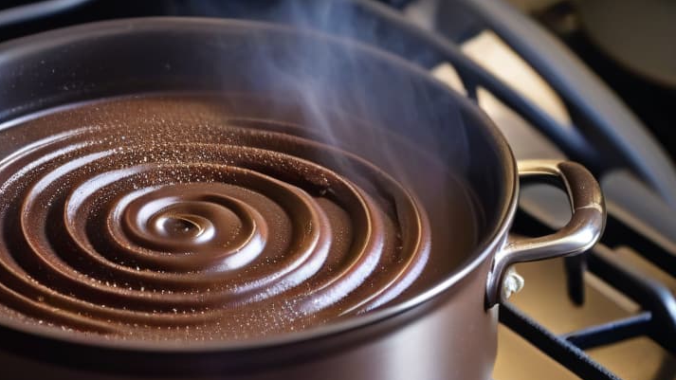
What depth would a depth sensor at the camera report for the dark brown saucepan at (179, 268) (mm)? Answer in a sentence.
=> The dark brown saucepan at (179, 268) is at a depth of 751 mm.
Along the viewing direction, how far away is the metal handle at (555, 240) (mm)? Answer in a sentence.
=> From where the picture was taken, the metal handle at (555, 240) is about 727 mm away.
